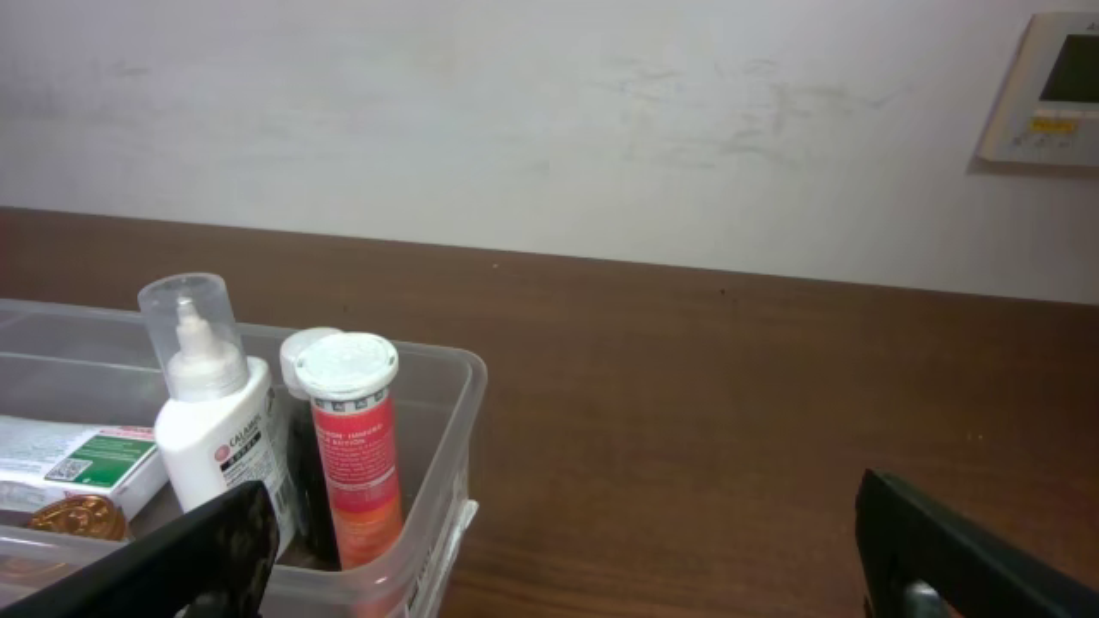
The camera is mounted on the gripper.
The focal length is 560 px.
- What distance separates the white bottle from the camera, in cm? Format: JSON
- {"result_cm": 22.6}
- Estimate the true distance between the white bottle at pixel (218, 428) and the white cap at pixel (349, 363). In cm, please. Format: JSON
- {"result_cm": 8.0}
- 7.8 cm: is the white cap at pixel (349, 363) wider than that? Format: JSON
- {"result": false}
